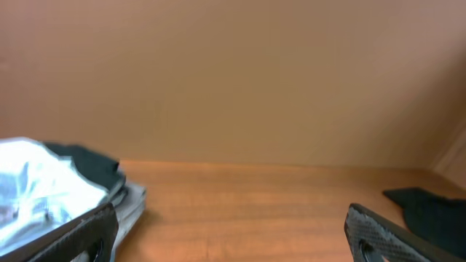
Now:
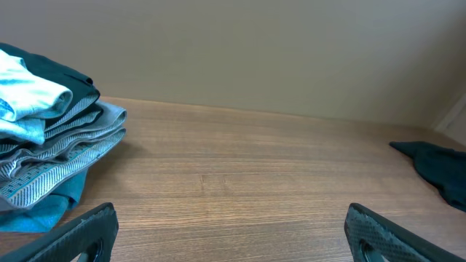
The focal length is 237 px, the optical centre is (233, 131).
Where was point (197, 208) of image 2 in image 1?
out of view
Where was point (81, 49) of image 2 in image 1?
[109, 126]
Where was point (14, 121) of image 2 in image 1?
hidden
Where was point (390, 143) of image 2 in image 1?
[383, 192]
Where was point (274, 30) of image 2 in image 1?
[269, 100]
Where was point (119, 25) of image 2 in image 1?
[139, 106]
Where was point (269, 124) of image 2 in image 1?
[268, 178]
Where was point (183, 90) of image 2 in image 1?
[192, 152]
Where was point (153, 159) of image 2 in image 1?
[168, 226]
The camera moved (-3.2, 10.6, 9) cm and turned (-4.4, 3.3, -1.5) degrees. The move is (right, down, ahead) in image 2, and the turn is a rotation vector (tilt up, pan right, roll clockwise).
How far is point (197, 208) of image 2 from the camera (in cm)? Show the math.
In image 1: out of view, so can't triangulate
Depth: about 32.2 cm
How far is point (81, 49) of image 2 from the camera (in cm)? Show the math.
In image 1: (109, 126)
Lens distortion: small
Corrected for the turn = (109, 126) rotated by (4.4, -3.3, 1.5) degrees = (91, 104)
Shift in y = 104 - 49 = 55 px
Pixels from centre = 104 - 131 = -27 px
Depth = (focal length * move down - pixels from centre * move ahead) / shift = (237 * 10.6 - (-27) * 9) / 55 = (2512.2 - (-243)) / 55 = 2755.2 / 55 = 50.1 cm
